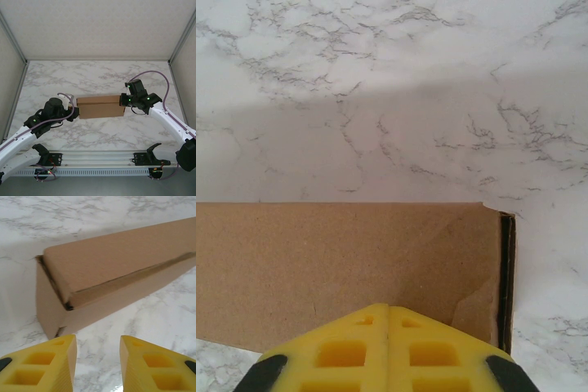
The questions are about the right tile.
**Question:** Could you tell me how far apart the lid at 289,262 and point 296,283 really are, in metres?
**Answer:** 0.008

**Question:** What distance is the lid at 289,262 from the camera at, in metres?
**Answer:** 0.110

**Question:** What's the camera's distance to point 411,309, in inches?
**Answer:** 3.6

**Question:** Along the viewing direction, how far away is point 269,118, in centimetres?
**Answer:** 33.3

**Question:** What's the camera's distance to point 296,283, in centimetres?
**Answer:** 10.8

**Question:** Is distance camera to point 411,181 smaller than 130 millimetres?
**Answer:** No

